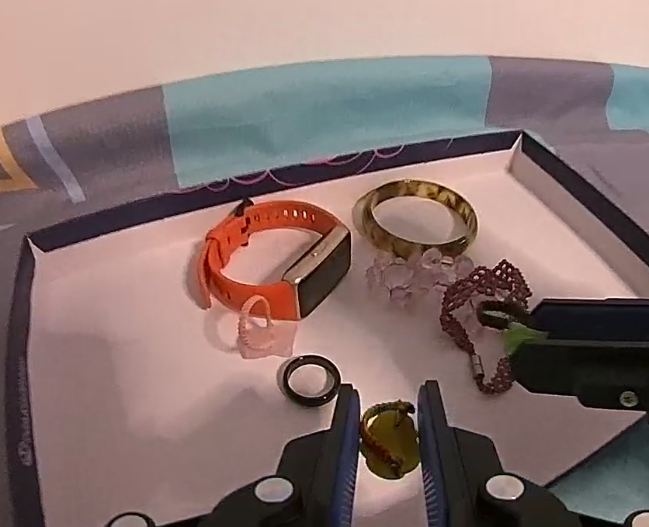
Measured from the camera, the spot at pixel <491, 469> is 8 cm away.
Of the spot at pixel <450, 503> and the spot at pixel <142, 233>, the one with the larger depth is the spot at pixel <142, 233>.
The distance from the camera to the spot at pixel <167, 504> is 14 cm.
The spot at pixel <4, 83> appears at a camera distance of 24 cm.
